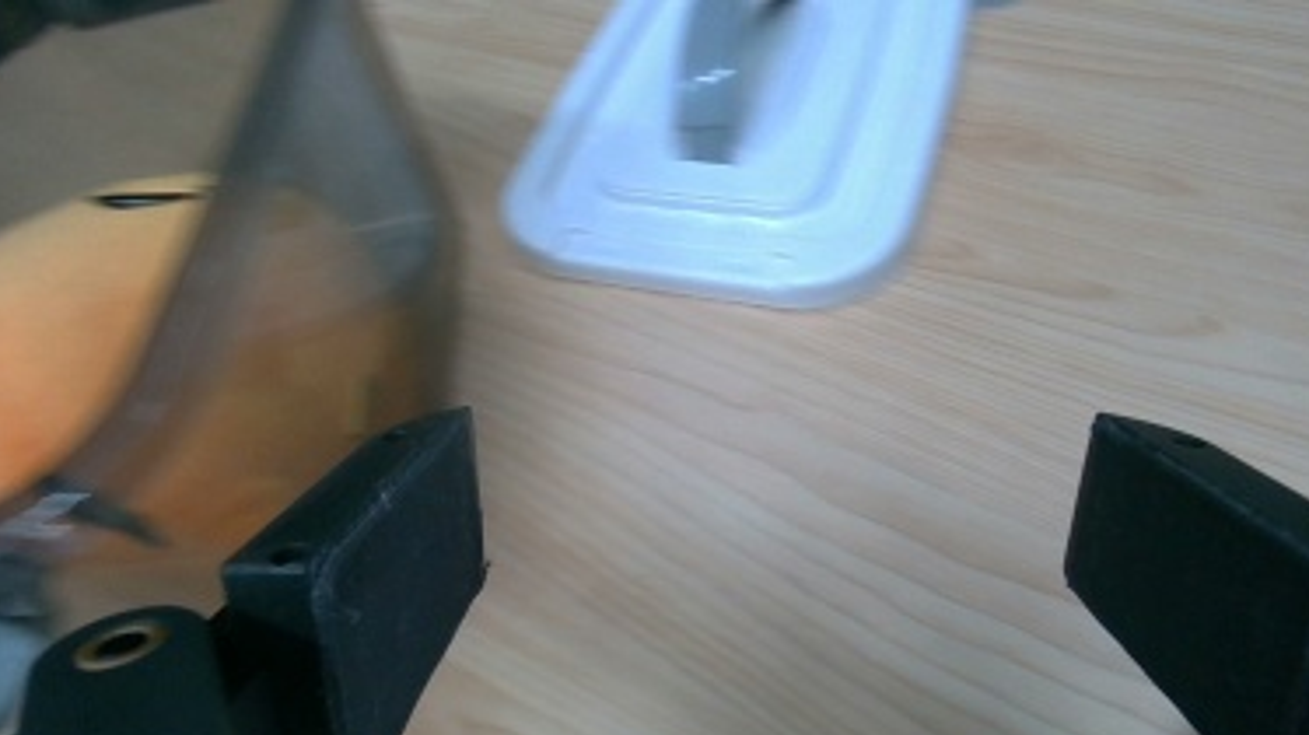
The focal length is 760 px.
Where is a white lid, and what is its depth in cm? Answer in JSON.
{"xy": [747, 159], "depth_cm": 30.9}
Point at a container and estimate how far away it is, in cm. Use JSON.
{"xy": [222, 316], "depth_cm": 14.4}
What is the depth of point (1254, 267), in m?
0.25
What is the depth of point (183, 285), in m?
0.14
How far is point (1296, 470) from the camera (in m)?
0.21
